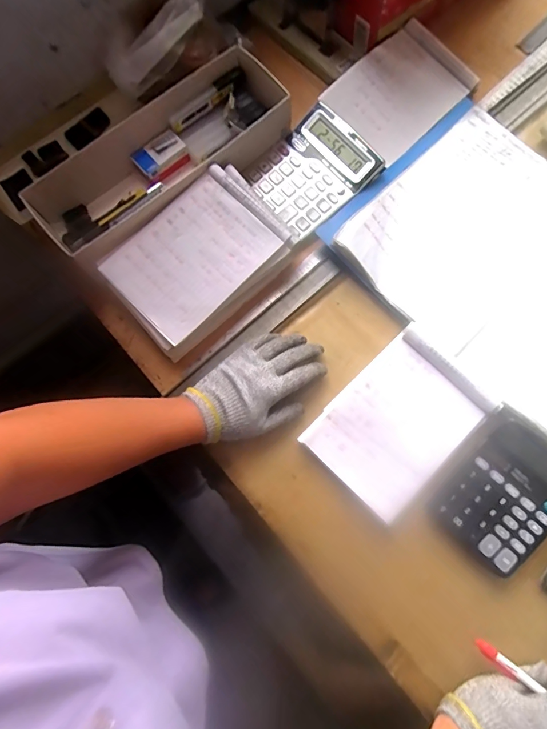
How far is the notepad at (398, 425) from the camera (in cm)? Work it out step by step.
Endpoints: (452, 363), (342, 483)
True span: about 19.2 cm
Span in the image = sqrt((452 - 342)^2 + (483 - 363)^2) = 163 px
Focal length: about 420 px
Depth = focal length * true span / span in the image = 420 * 19.2 / 163 = 49.5 cm
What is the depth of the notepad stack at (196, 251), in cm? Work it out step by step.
Endpoints: (137, 320), (267, 207)
True span: about 21.8 cm
Span in the image = sqrt((267 - 137)^2 + (320 - 207)^2) = 172 px
Depth = focal length * true span / span in the image = 420 * 21.8 / 172 = 53.2 cm
